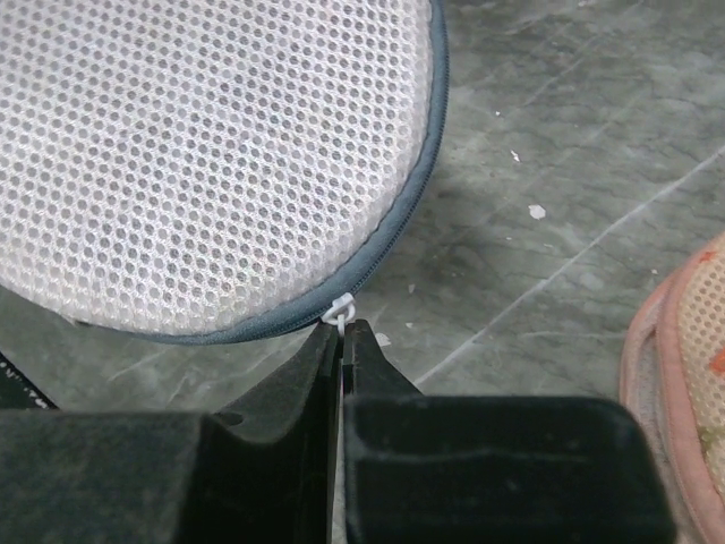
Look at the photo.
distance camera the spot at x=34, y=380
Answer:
29.1 cm
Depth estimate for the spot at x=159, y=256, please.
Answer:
13.2 cm
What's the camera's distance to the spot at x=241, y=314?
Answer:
13.1 cm
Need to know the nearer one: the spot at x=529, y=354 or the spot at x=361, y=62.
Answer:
The spot at x=361, y=62
